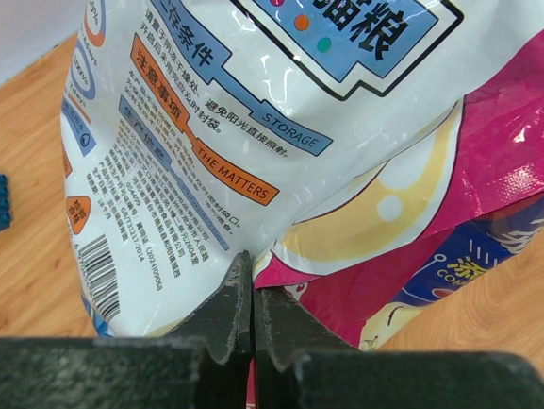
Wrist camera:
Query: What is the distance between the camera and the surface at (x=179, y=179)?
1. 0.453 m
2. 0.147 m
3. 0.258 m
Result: 2.
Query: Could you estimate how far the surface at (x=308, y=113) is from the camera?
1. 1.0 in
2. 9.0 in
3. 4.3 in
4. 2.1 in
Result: 3.
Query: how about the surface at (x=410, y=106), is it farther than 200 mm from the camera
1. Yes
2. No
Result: 2.
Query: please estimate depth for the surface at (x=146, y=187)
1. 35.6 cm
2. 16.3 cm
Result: 2.
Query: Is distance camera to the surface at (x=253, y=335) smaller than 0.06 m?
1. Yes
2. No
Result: 2.
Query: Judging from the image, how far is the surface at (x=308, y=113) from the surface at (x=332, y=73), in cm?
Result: 1.2 cm
